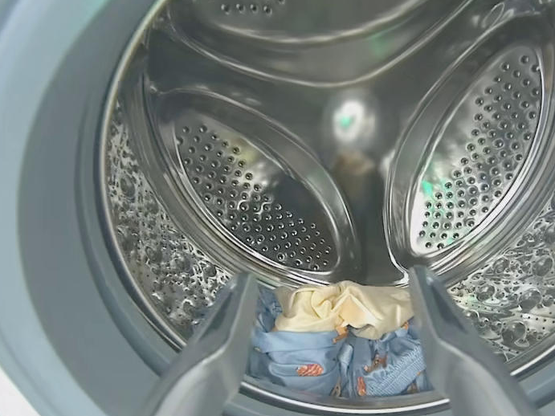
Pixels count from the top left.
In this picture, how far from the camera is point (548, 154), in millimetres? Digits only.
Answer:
424
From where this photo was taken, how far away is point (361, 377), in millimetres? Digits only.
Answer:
325
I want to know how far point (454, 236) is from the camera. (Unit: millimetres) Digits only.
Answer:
488
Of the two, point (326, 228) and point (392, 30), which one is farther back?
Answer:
point (326, 228)
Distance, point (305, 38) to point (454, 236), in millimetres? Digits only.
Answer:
300
